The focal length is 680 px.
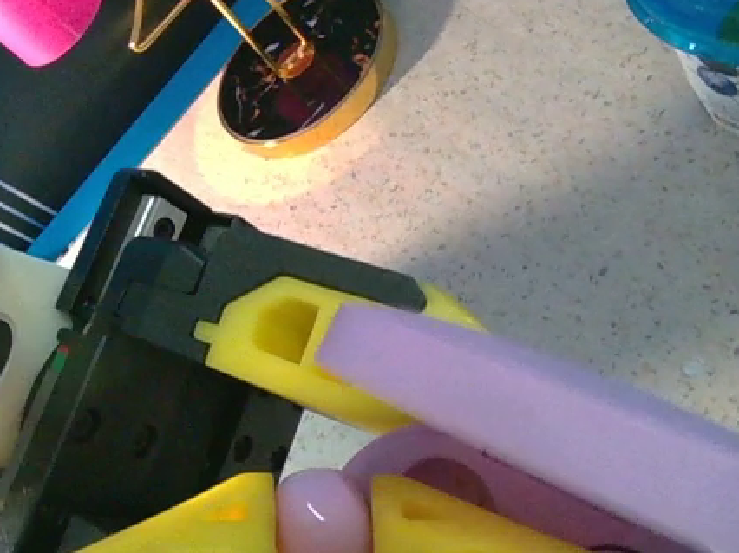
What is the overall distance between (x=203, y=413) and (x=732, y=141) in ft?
1.047

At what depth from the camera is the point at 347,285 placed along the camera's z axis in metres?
0.115

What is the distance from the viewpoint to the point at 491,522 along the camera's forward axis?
0.252 ft

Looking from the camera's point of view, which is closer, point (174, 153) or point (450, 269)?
point (450, 269)

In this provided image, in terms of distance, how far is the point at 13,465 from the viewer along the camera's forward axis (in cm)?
12.2

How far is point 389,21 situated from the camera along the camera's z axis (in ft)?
1.642

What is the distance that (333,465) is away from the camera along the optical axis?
0.389 m

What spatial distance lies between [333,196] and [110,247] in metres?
0.341

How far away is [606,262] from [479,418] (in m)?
0.319

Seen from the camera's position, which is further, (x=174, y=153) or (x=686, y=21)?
(x=174, y=153)

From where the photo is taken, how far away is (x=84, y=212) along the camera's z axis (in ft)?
2.077

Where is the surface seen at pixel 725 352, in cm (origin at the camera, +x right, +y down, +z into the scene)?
(16.0, 3.4, 31.9)

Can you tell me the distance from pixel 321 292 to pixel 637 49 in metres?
0.358

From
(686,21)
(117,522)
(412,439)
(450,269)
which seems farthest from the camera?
(450,269)

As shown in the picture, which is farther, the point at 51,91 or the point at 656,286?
the point at 51,91

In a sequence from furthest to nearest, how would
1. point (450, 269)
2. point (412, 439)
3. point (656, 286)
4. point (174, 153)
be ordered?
point (174, 153), point (450, 269), point (656, 286), point (412, 439)

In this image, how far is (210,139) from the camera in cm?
56.7

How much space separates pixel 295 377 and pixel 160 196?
0.055m

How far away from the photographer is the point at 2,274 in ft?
0.400

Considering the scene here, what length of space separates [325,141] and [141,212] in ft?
1.198

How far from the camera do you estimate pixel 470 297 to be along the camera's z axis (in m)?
0.391

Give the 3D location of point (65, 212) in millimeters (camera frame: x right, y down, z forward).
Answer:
(-302, -64, 651)

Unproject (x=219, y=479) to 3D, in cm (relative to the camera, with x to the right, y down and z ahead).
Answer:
(-3.4, 4.6, 15.4)
